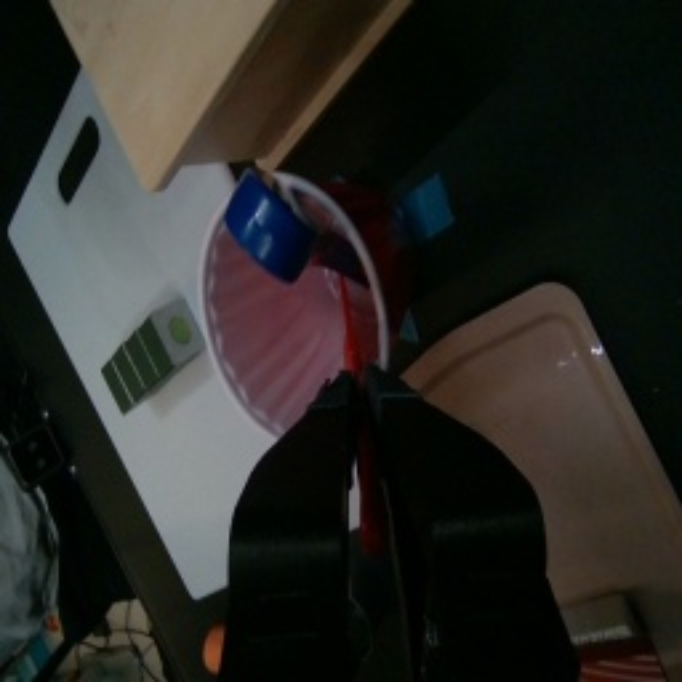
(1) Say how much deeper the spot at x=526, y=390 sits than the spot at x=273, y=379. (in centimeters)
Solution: 3 centimeters
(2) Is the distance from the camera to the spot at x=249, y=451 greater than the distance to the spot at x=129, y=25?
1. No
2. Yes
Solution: 2. Yes
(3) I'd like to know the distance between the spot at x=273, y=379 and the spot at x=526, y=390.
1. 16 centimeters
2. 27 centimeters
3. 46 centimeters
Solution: 1. 16 centimeters
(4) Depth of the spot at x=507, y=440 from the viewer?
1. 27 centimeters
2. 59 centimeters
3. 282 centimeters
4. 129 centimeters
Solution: 1. 27 centimeters
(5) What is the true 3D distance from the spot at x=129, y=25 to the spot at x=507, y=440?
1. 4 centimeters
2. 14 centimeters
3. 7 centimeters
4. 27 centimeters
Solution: 4. 27 centimeters
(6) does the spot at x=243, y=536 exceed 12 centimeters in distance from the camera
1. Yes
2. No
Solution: 2. No
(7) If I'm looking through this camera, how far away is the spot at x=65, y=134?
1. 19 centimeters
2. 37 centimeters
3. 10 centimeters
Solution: 2. 37 centimeters
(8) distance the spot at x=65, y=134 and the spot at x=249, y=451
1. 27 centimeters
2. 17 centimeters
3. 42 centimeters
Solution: 1. 27 centimeters
